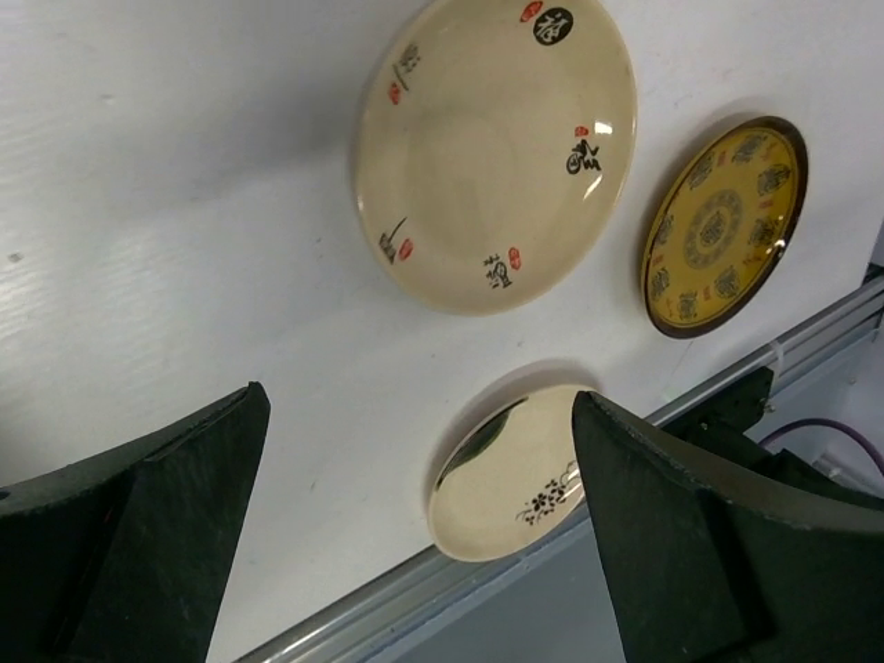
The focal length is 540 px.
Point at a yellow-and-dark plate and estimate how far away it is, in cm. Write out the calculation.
Location: (725, 220)
Edges: (666, 334), (781, 118)
Size in the image = sqrt((781 - 666)^2 + (334 - 118)^2) = 245 px
Real size ≈ 15.0 cm
Distance = focal length * real size / size in the image = 540 * 15.0 / 245 = 33.1 cm
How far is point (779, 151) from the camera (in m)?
0.350
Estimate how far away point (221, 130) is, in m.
0.200
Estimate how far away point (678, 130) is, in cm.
31.2
